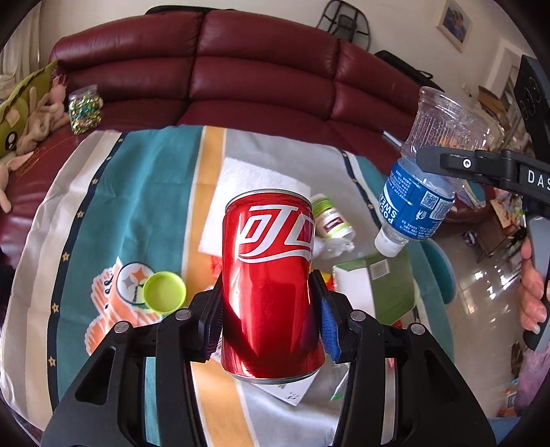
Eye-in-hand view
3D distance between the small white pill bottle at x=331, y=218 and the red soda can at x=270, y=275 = 259 mm
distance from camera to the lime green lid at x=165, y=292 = 244 mm
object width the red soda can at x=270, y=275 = 41 mm
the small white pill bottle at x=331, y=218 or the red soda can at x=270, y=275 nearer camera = the red soda can
